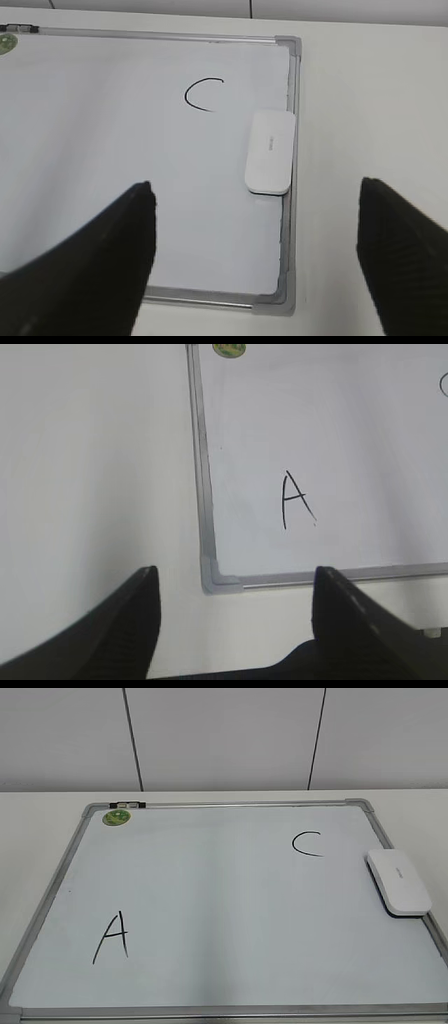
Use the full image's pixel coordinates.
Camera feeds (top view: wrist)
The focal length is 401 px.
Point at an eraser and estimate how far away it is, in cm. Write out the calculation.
Pixel: (270, 151)
Opposite edges: (248, 150), (293, 154)
Apparent span = √((293 - 248)² + (154 - 150)²) = 45 px
True span ≈ 6.3 cm
Depth = focal length × true span / apparent span = 401 × 6.3 / 45 = 56.1 cm
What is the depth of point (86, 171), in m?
0.57
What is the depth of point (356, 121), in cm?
61.4
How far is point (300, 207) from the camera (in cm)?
53.4
